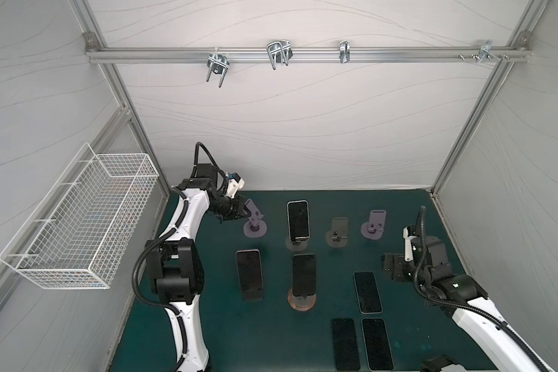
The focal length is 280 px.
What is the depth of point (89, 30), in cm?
77.5
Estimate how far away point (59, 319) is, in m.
0.678
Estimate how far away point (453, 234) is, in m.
1.164
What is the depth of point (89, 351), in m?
0.781
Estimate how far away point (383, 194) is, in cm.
126.6
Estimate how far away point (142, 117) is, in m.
1.003
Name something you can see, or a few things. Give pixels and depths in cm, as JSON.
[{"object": "phone from grey stand", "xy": [375, 336], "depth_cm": 84.2}, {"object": "phone on white stand", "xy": [297, 211], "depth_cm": 98.0}, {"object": "white round phone stand", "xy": [298, 245], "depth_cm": 106.5}, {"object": "wooden round phone stand", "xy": [300, 303], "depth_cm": 91.1}, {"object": "small metal bracket", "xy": [345, 53], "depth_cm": 81.5}, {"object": "pink phone on black stand", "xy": [248, 263], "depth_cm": 84.4}]
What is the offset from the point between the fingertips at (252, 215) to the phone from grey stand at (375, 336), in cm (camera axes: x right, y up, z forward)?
38.4, -36.1, -10.9
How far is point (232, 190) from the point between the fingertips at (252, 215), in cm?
11.2
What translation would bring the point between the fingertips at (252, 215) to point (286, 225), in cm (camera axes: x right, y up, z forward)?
11.5, -3.5, 3.9
